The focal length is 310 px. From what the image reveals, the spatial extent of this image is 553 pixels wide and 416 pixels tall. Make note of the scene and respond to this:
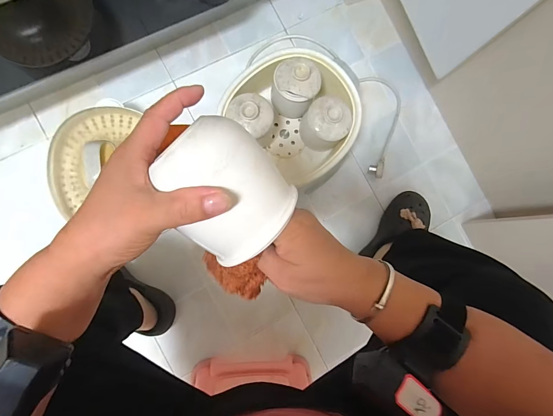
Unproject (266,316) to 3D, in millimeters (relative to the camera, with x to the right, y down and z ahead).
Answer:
(-23, 250, 698)

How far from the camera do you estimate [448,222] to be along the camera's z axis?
779mm

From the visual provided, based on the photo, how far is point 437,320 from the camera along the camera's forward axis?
0.753 ft

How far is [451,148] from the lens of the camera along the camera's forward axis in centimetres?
78.2

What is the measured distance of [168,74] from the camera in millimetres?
726

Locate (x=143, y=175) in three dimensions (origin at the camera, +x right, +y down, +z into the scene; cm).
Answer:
(-8.6, -2.1, 20.0)

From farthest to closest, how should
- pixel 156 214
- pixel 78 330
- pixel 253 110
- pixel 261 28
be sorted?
1. pixel 261 28
2. pixel 253 110
3. pixel 78 330
4. pixel 156 214

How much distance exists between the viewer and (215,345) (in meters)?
0.686

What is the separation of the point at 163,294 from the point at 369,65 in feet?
2.409

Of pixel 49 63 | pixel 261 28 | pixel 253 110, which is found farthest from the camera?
pixel 261 28

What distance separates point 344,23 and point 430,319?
2.545 ft

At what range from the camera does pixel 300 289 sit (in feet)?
0.781

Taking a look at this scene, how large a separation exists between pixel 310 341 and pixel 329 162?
41.8cm

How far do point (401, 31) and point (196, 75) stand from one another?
0.527 m

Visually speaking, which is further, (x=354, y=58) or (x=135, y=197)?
(x=354, y=58)

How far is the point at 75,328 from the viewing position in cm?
21.7

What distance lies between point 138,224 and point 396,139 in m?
0.718

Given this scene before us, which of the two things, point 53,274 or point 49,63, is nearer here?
point 53,274

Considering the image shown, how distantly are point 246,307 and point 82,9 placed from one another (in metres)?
0.705

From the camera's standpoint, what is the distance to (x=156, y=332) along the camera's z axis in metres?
0.634

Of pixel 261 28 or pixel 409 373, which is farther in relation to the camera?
pixel 261 28

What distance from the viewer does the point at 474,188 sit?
79.2 centimetres

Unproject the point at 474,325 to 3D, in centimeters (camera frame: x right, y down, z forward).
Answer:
(15.4, 9.1, 23.4)
